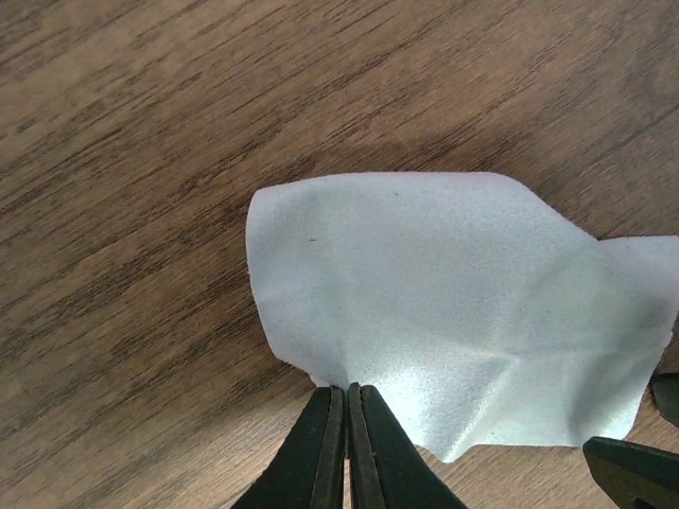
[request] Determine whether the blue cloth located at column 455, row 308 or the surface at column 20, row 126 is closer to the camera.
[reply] The surface at column 20, row 126.
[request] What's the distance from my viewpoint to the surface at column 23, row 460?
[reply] 3.6 inches.
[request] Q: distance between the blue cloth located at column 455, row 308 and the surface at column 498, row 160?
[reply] 1.5 inches.
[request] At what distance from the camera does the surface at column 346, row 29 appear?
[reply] 3.4 inches.
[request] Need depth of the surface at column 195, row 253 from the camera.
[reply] 3.5 inches.
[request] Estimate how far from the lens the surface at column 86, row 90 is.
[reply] 3.1 inches.
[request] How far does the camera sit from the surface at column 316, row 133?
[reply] 3.6 inches.
